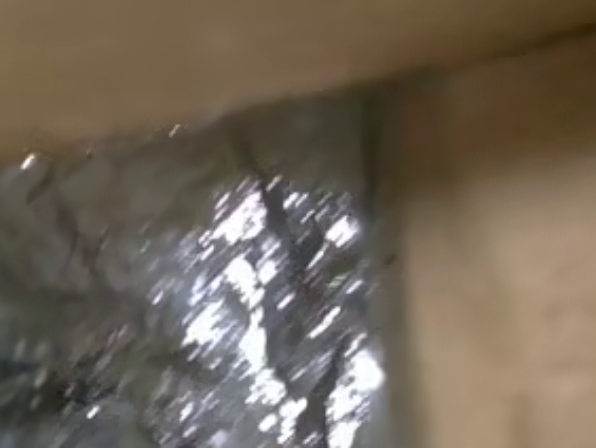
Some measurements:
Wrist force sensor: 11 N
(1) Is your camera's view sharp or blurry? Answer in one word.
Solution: Blurry
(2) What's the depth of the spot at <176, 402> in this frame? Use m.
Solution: 0.254
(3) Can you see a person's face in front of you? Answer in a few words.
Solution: No, there isn't one.
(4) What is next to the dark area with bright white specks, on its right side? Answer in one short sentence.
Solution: A plain tan surface is next to it on the right.
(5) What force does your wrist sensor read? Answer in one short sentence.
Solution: My wrist force sensor reads 11 N.
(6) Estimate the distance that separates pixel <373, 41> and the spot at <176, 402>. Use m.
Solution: 0.125
